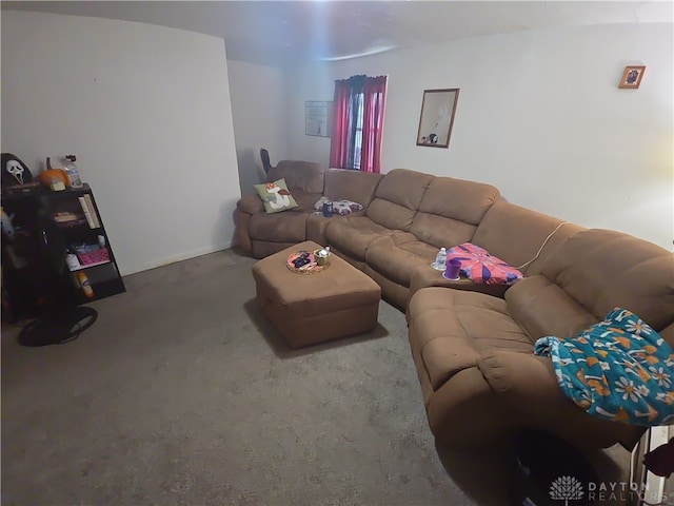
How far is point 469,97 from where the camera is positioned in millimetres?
2822

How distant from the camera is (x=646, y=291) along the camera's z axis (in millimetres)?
1284

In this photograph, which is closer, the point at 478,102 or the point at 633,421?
the point at 633,421

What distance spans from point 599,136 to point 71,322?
392 cm

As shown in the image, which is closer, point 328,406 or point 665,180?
point 328,406

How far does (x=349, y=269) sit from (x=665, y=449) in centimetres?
166

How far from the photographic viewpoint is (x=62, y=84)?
2334 millimetres

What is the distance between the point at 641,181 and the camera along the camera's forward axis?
211 cm

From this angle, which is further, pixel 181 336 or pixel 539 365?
pixel 181 336

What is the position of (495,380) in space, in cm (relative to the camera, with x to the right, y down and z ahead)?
(56, 45, 113)

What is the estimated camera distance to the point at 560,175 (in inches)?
95.7

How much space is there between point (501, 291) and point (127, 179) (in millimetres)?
3119

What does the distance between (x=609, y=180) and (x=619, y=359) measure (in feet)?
5.64

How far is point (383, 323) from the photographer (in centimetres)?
237

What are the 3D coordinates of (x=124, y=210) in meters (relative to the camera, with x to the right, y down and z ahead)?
(-1.89, -0.38, 2.83)

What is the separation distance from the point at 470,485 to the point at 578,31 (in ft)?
9.30

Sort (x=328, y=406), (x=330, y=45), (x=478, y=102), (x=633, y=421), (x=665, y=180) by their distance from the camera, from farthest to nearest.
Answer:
(x=330, y=45) → (x=478, y=102) → (x=665, y=180) → (x=328, y=406) → (x=633, y=421)

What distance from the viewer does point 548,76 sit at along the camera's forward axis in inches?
92.8

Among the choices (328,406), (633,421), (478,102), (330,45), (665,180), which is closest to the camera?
(633,421)

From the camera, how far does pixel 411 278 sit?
2258mm

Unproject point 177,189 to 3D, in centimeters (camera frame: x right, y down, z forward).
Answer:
(-156, -62, 311)

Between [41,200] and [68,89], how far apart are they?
86 centimetres

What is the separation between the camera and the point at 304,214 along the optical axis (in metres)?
3.37
